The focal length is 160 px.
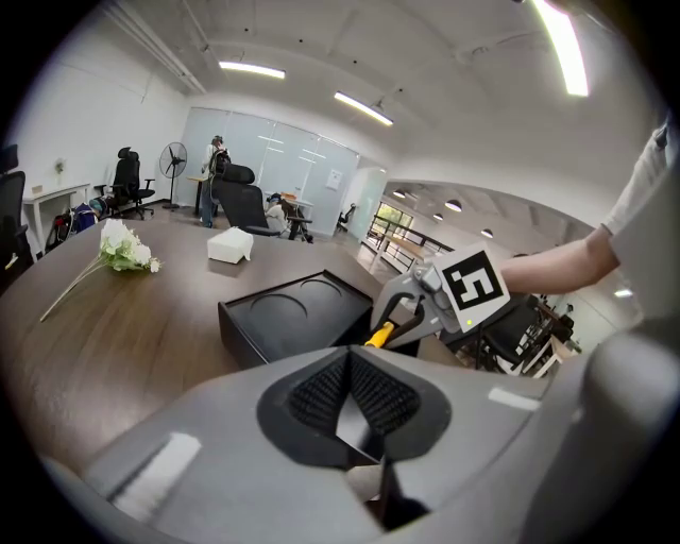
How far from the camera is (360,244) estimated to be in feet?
14.980

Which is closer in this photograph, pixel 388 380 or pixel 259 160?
pixel 388 380

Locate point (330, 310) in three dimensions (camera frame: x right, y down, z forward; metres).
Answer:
(-0.020, 0.070, 0.266)

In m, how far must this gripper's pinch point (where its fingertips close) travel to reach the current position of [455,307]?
0.129

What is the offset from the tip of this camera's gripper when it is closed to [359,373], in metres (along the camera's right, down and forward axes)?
(0.003, 0.013, -0.018)

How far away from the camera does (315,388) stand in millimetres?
66

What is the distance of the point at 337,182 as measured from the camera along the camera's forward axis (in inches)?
140.20

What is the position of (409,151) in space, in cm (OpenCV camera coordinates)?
(165.8, -294.8, 328.6)

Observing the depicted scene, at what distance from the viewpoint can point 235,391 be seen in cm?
4.6

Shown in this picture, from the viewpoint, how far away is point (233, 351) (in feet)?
0.604

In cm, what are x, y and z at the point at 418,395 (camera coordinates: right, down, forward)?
(2.8, 4.8, 4.8)

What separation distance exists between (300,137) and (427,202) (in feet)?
13.030

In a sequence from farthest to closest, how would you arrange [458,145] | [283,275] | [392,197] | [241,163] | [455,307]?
1. [392,197]
2. [241,163]
3. [458,145]
4. [283,275]
5. [455,307]

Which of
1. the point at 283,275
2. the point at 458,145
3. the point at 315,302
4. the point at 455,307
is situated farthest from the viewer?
the point at 458,145

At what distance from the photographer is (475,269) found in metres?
0.139

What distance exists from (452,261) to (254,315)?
0.253 meters

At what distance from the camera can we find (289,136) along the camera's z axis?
273.8 cm

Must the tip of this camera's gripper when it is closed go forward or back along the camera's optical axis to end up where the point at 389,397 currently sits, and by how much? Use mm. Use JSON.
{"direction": "back", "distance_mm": 46}

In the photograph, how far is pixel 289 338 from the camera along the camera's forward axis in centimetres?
18.6

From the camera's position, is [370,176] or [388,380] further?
[370,176]

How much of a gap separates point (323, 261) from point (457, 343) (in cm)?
63.5

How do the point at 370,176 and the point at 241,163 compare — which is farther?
the point at 370,176

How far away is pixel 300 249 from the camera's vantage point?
2.171 ft

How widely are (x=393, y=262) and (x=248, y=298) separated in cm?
380.8

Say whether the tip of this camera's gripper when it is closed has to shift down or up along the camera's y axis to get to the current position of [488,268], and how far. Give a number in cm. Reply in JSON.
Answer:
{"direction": "up", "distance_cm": 5.5}

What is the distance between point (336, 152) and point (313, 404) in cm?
419.3

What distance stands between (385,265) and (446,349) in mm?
3423
